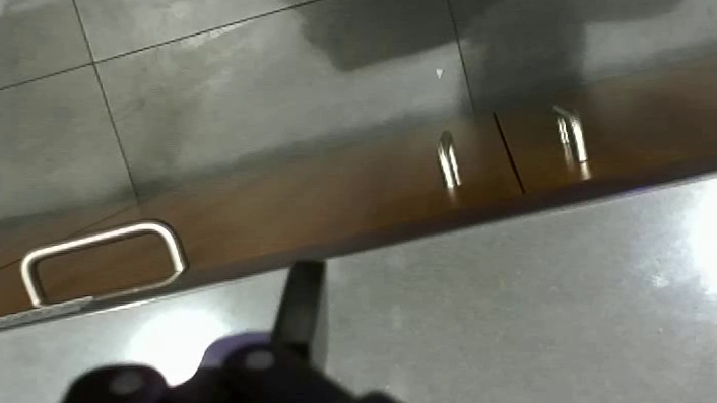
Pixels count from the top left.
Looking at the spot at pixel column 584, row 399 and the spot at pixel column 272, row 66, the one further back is the spot at pixel column 272, row 66.
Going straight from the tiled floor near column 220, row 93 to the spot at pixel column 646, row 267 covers ninety-seven centimetres.
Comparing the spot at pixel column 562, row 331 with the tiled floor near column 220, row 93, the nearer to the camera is the spot at pixel column 562, row 331.
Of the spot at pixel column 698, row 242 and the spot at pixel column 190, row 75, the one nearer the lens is the spot at pixel column 698, row 242.
